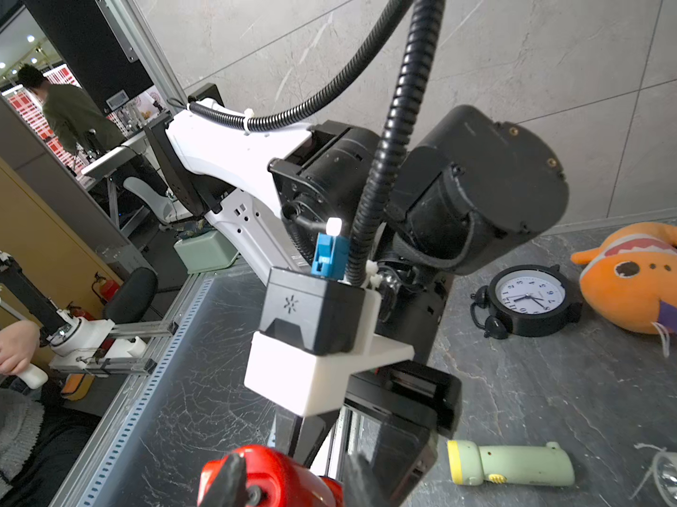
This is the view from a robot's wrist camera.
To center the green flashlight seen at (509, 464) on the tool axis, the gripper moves 23.9 centimetres to the right and 24.5 centimetres down.
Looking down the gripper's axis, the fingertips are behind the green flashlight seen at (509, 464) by 17.8 centimetres.
